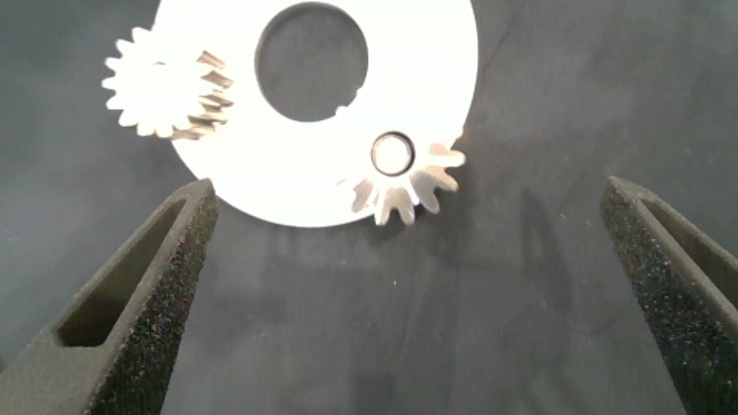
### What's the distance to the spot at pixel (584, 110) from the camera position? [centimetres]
20.6 cm

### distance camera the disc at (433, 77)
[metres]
0.207 m

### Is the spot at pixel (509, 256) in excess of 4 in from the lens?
yes

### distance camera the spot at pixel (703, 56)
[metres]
0.200 m

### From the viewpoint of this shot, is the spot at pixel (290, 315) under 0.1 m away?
no

